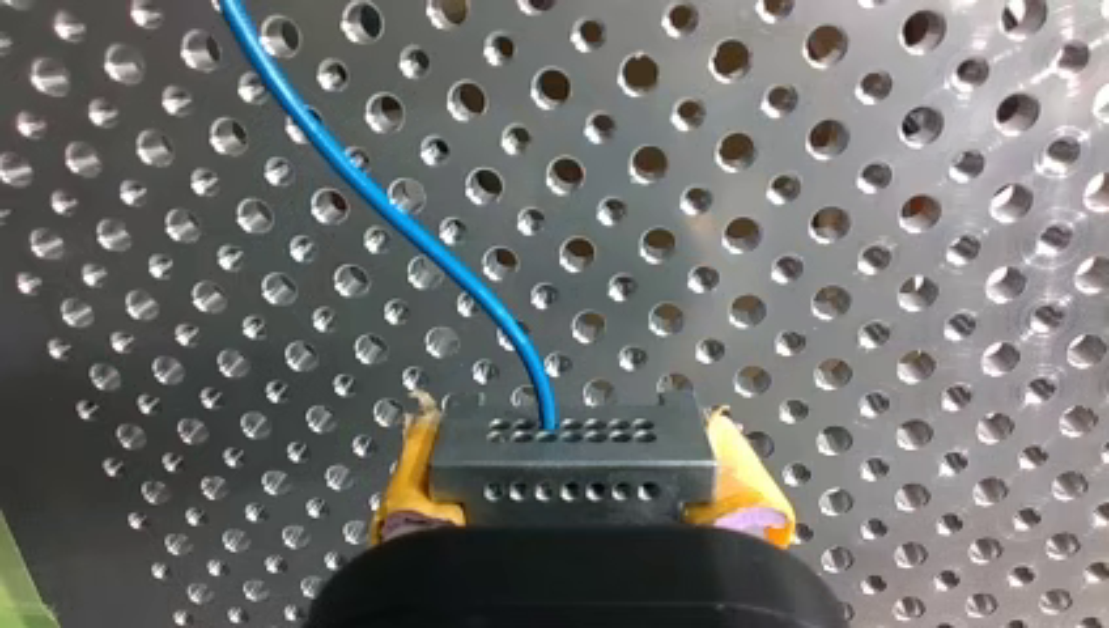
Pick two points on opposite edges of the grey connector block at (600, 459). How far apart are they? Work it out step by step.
Physical size ≈ 4.0 cm
Edges: (432, 464), (711, 457)
Apparent size = sqrt((711 - 432)^2 + (464 - 457)^2) = 279 px
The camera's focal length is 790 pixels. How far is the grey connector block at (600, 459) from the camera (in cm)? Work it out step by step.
Distance from the camera = focal length * physical size / apparent size = 790 * 4.0 / 279 = 11.3 cm
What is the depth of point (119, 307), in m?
0.217
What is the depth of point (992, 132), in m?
0.176
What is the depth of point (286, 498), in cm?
23.9
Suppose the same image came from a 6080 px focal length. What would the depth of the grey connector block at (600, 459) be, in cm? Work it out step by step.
Distance from the camera = focal length * physical size / apparent size = 6080 * 4.0 / 279 = 87.2 cm
